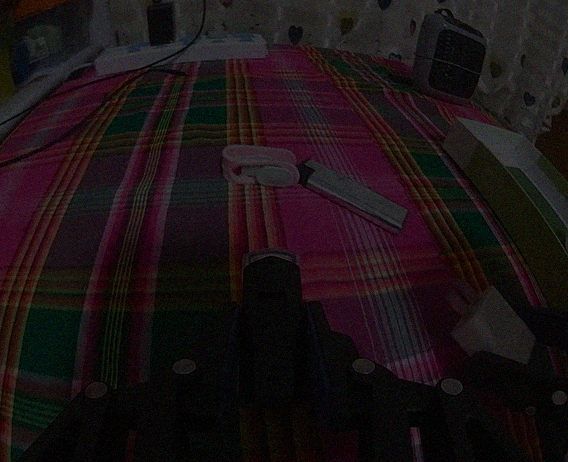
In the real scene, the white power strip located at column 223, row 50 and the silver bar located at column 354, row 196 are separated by 32.1 centimeters, point to point.
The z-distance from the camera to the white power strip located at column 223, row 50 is 35.4 centimeters.
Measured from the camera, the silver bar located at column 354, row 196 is 17.5 centimeters away.
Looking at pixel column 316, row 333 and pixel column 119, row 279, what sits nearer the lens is pixel column 316, row 333.
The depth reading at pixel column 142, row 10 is 45.0 centimeters.
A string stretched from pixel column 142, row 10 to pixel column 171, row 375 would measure 70.0 centimeters.
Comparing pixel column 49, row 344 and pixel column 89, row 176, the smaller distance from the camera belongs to pixel column 49, row 344.
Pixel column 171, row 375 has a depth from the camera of 7.1 centimeters.
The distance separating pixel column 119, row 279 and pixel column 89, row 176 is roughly 9.9 centimeters.
